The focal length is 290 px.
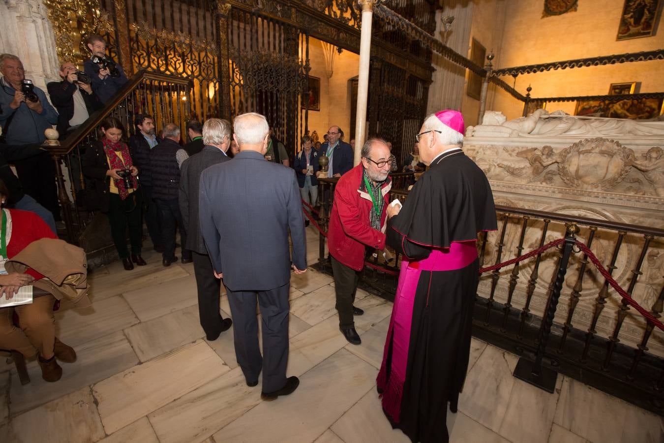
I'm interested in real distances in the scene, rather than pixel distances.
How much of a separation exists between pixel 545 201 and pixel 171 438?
3.88 m

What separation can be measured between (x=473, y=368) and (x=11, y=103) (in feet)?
19.1

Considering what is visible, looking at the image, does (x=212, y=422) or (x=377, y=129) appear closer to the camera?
(x=212, y=422)

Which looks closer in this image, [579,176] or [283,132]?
[579,176]

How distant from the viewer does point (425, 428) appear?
167 centimetres

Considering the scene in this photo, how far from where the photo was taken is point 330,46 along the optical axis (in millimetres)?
11391

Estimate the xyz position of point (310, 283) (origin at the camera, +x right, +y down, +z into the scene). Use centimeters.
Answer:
(-28, 81, 380)

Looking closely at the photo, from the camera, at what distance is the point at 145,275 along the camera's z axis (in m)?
3.87

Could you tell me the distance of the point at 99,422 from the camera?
1.85 m

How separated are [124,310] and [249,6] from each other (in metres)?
5.58

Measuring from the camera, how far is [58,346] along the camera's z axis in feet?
7.44

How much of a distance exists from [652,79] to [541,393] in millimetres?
12668

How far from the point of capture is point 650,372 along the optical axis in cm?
250

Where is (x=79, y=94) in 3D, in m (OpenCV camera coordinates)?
(-3.47, -1.74, 4.01)

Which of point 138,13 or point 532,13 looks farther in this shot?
point 532,13

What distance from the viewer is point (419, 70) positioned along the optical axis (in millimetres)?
10008

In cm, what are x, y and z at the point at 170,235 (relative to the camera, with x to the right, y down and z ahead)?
(-228, 19, 412)

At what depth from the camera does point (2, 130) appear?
3.50 m

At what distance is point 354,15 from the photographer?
24.5 feet

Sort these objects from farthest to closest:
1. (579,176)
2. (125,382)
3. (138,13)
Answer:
(138,13), (579,176), (125,382)

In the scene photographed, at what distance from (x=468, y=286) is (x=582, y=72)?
43.8 ft

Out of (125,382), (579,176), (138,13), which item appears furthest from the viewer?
(138,13)

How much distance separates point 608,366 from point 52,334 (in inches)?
172
